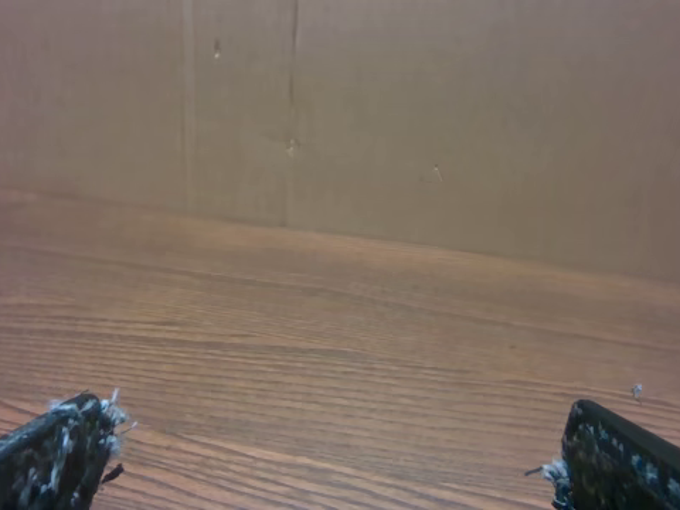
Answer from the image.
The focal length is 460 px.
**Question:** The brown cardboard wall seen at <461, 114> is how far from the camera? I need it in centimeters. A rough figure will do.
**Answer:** 56 centimeters

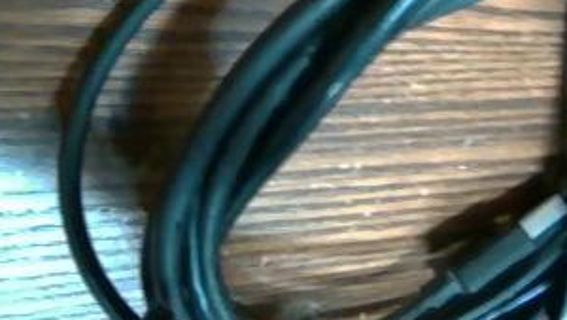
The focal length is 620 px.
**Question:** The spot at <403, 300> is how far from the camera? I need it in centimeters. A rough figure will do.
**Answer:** 16 centimeters

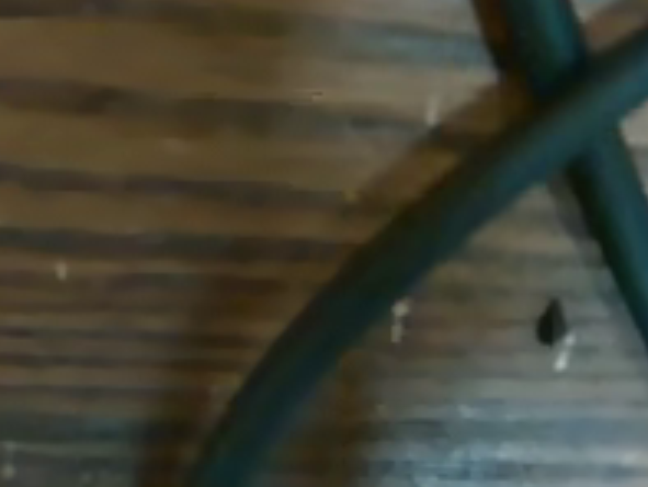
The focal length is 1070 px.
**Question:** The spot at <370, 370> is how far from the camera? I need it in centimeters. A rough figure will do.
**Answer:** 8 centimeters

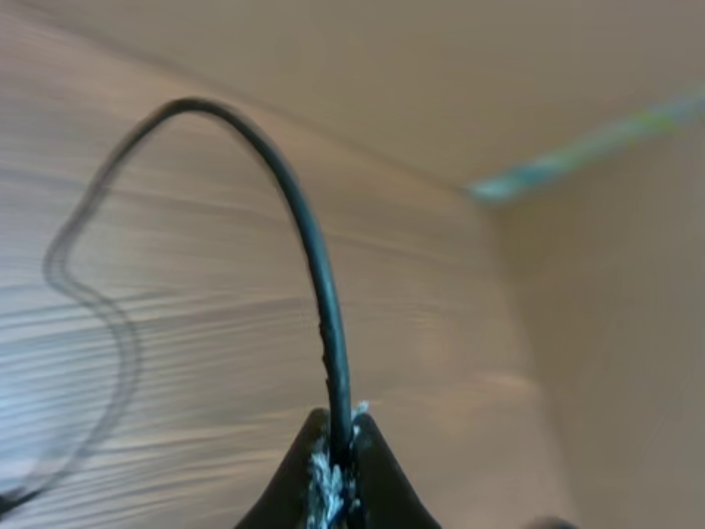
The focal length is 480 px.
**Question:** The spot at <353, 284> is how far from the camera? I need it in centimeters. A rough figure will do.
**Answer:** 63 centimeters

